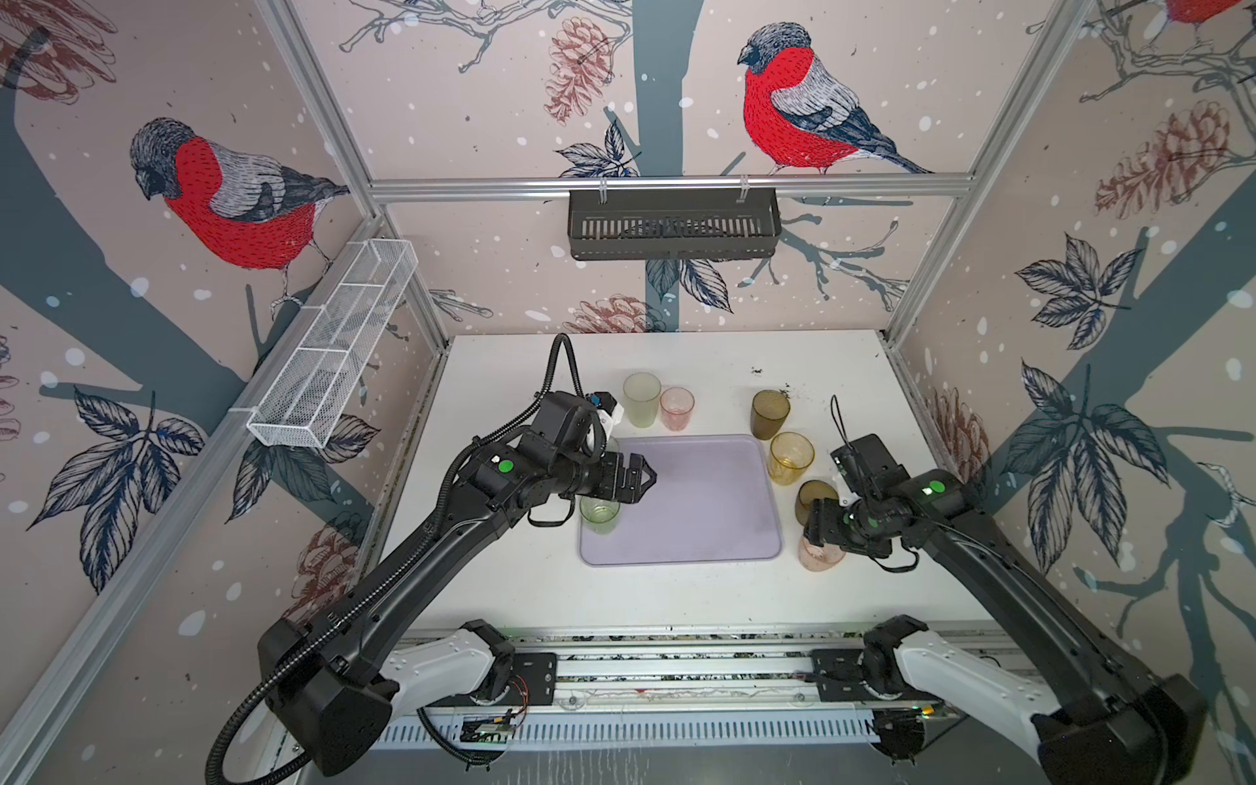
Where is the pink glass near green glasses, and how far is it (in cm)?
(676, 403), 105.6 cm
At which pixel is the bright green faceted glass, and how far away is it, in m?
(602, 515), 0.914 m
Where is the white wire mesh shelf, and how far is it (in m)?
(295, 411), 0.703 m
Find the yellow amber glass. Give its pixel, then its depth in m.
(791, 453), 0.981 m
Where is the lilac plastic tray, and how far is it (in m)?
(704, 498), 0.943 m
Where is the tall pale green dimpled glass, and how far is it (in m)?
(641, 390), 0.986 m
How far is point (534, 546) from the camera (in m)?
0.879
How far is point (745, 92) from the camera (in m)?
0.847
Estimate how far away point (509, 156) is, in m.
0.910
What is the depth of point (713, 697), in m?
0.733
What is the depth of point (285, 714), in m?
0.411
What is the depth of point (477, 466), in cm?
50.9
